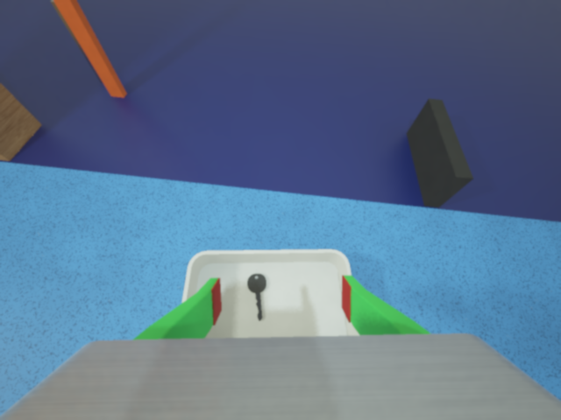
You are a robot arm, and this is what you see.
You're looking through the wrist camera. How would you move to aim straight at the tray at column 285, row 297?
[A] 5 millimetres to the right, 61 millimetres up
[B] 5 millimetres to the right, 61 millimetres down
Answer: B
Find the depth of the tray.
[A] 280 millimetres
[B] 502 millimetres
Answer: A
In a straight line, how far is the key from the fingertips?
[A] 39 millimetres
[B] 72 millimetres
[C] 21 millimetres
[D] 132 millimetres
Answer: D
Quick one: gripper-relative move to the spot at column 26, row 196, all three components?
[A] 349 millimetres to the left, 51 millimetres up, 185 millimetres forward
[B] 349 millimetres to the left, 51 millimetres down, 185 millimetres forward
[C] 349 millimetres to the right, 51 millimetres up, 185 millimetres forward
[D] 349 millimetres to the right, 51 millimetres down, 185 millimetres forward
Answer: A
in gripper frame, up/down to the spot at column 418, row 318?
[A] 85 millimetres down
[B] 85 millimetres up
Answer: A
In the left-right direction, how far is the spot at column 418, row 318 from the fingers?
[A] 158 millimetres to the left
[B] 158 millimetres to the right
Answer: B
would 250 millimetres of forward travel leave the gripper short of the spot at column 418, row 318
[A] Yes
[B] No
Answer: B
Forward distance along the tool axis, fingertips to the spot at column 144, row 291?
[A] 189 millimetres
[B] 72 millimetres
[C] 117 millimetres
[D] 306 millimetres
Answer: C
